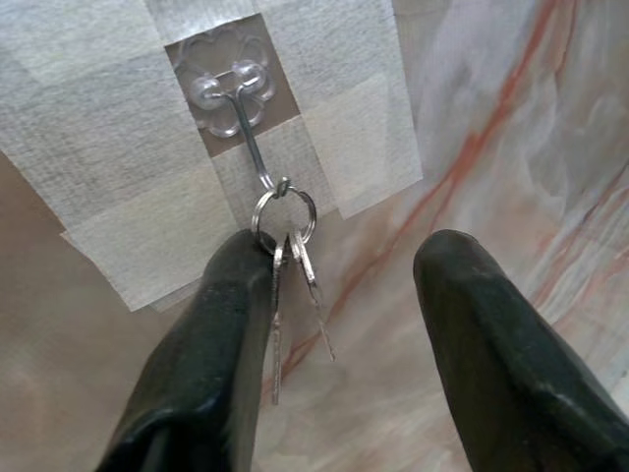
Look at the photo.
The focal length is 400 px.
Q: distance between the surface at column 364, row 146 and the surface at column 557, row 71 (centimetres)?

9.8

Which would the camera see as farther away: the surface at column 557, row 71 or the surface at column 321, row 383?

surface at column 321, row 383

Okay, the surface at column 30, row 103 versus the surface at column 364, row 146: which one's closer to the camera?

surface at column 30, row 103

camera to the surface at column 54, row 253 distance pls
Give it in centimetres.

9.0

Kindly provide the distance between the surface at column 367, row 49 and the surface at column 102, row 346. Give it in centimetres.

11.0

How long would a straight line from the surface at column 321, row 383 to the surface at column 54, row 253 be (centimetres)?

13.1

